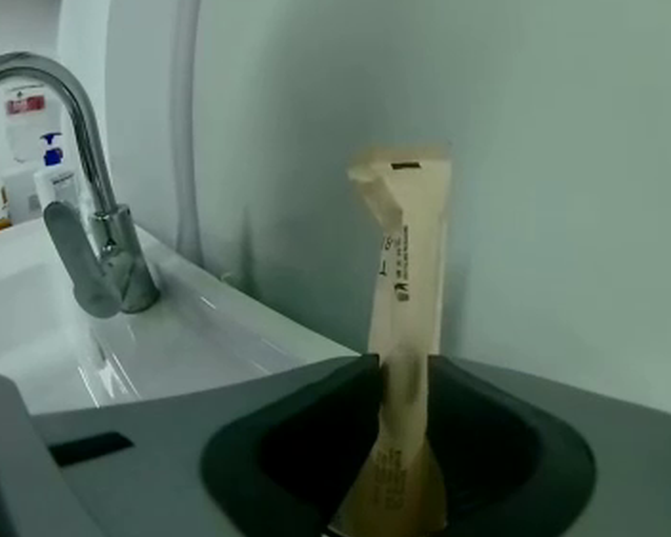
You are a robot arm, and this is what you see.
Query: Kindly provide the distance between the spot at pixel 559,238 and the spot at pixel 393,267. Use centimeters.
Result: I get 18.5 cm.
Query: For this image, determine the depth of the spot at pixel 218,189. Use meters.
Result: 0.493 m from the camera.
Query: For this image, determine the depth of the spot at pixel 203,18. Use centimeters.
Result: It's about 38.7 cm away.
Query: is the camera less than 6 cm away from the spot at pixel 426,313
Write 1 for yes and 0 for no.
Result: 0
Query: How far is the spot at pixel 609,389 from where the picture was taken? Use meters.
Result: The camera is 0.205 m from the spot at pixel 609,389.
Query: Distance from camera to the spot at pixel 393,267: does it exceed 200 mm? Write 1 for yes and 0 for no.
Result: 0
